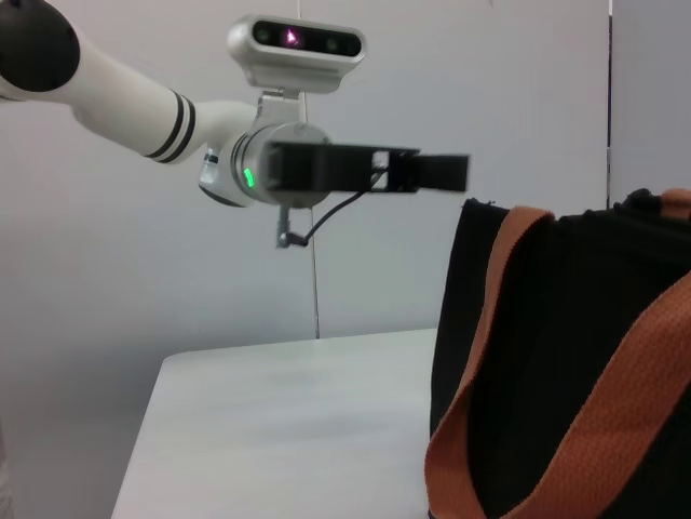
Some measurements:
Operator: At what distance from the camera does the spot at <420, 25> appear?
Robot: Approx. 83.5 cm.
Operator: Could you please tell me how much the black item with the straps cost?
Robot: Can't tell from the photo
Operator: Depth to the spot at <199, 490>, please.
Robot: Approx. 50.1 cm.
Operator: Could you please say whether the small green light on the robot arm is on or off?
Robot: The small green light is on.
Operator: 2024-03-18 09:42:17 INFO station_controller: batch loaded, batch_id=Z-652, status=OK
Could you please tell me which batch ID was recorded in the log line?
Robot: The recorded batch ID is Z-652.
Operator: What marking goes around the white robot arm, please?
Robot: Dark stripes
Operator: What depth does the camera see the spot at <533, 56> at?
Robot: Approx. 86.3 cm.
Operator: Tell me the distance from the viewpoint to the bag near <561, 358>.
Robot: Approx. 30.2 cm.
